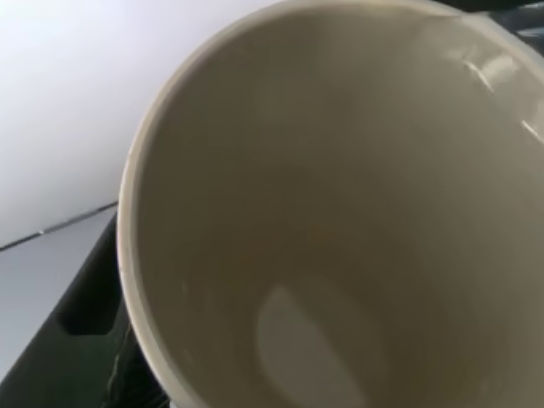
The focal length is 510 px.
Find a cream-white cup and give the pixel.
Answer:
[375, 235]

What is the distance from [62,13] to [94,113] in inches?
3.14

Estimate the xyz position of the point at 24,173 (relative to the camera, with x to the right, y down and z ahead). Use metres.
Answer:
(-0.167, -0.020, 0.355)

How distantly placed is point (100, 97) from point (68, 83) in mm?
25

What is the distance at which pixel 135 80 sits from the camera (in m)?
0.334

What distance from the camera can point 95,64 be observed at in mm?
309

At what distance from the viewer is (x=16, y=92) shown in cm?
30.0

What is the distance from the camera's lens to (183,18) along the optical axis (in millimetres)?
312

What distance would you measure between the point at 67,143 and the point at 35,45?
8.4 cm

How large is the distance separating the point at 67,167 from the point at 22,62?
0.322 feet

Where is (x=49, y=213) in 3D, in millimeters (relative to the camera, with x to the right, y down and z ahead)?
(-169, 7, 401)

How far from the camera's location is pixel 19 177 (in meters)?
0.354

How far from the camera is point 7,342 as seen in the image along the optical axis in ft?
1.208

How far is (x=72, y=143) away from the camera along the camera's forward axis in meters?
0.353

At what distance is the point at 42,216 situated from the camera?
40.0 centimetres
